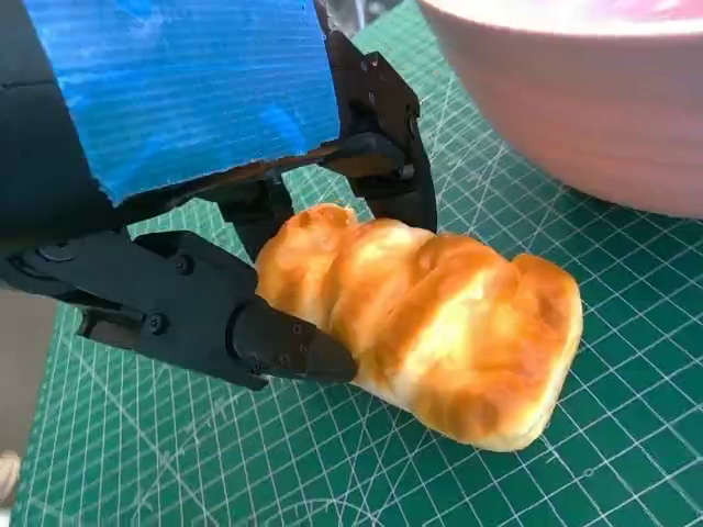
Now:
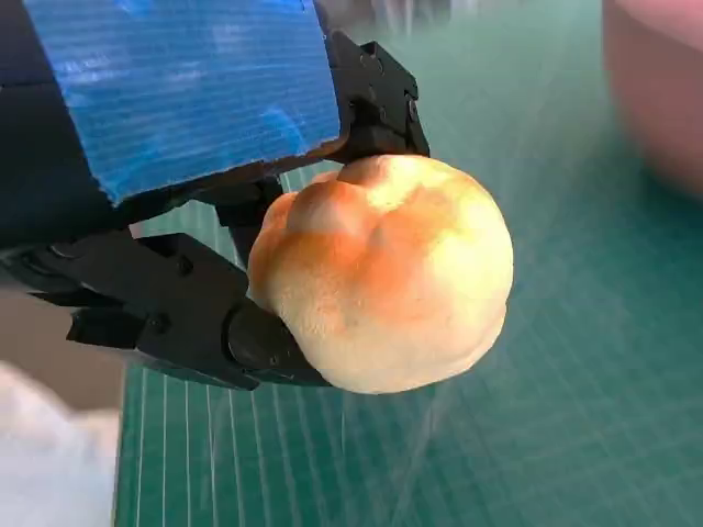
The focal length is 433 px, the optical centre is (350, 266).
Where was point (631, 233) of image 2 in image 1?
[566, 220]
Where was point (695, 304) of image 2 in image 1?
[666, 313]
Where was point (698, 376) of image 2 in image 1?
[680, 441]
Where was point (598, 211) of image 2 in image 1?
[522, 198]
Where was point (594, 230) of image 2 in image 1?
[518, 228]
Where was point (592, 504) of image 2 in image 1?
out of view
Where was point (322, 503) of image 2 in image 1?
out of view
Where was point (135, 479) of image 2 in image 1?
out of view
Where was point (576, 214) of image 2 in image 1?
[493, 211]
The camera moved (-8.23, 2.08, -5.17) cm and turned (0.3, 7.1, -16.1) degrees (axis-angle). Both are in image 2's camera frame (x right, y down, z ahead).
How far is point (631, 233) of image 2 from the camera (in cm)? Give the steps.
Same point in image 1: (566, 220)
Lens distortion: small
Corrected for the turn = (566, 220) rotated by (-0.3, -7.1, 16.1) degrees = (507, 276)
Disparity in x = 507 - 631 = -124 px
Pixels from centre = 507 - 350 = 157 px
Depth = (focal length × move right - pixels from centre × move ahead) / disparity = (433 × (-8.23) - 157 × (-5.17)) / (-124) = (-3563.59 - (-811.69)) / (-124) = -2751.9 / (-124) = 22.2 cm
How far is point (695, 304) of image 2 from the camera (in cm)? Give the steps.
Same point in image 1: (666, 313)
Lens distortion: small
Corrected for the turn = (666, 313) rotated by (-0.3, -7.1, 16.1) degrees = (568, 384)
Disparity in x = 568 - 695 = -127 px
Pixels from centre = 568 - 350 = 218 px
Depth = (focal length × move right - pixels from centre × move ahead) / disparity = (433 × (-8.23) - 218 × (-5.17)) / (-127) = (-3563.59 - (-1127.06)) / (-127) = -2436.53 / (-127) = 19.2 cm
